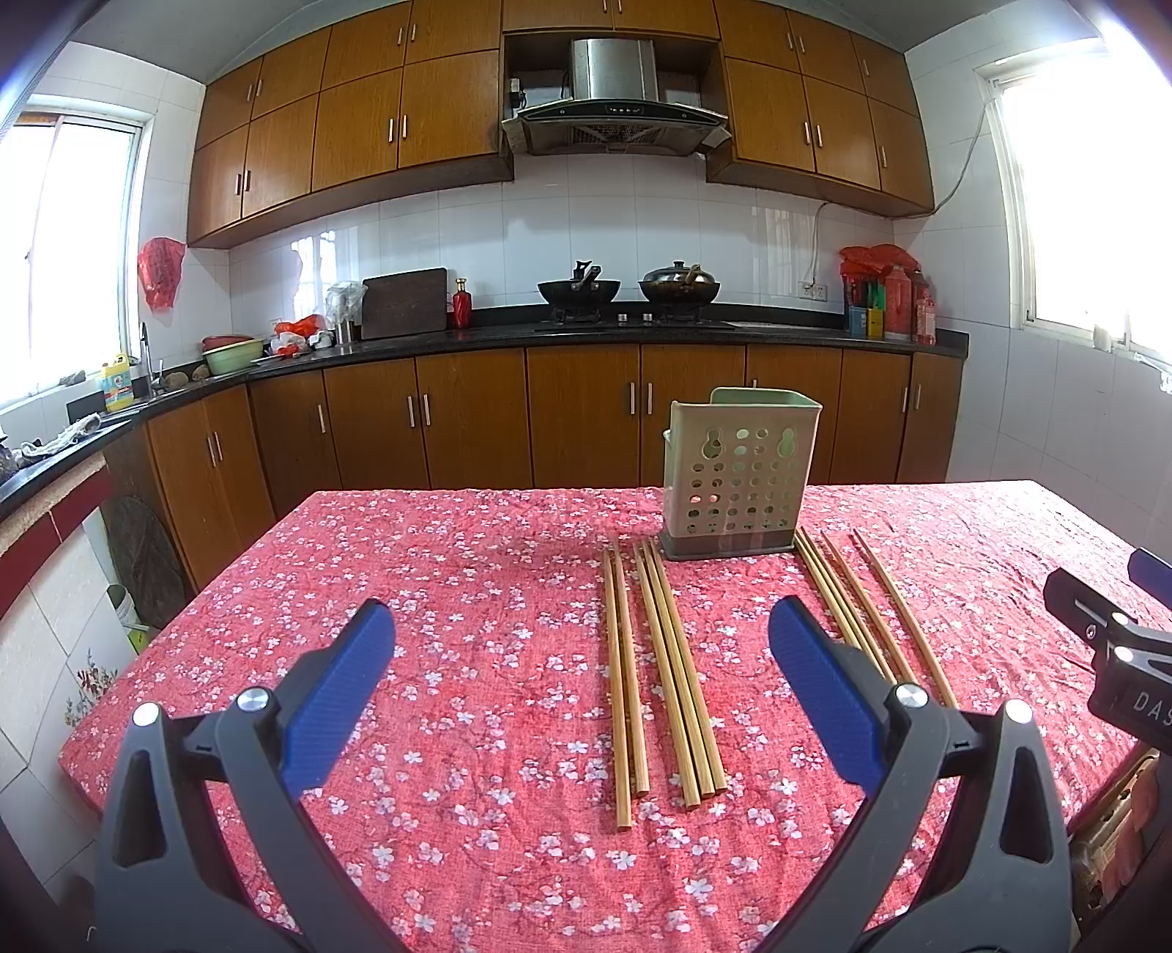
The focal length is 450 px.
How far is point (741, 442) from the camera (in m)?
0.36
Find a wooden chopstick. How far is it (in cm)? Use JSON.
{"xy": [689, 786], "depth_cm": 18.5}
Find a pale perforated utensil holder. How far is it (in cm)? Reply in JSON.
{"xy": [738, 454], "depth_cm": 36.4}
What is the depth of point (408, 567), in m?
0.40
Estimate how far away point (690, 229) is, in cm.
182.2
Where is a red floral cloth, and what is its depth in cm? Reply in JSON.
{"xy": [466, 806], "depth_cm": 17.9}
